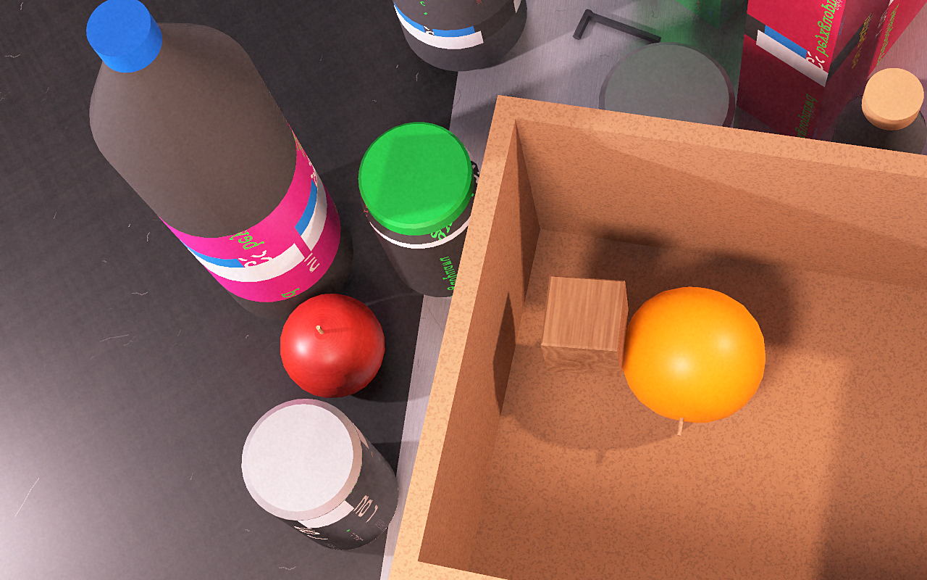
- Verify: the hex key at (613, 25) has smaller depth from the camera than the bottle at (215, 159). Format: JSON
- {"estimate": false}
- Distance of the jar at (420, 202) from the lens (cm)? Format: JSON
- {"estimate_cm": 80.2}
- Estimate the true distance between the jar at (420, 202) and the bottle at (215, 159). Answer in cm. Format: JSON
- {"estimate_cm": 13.9}
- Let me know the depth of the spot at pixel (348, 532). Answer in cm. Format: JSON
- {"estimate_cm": 82.1}
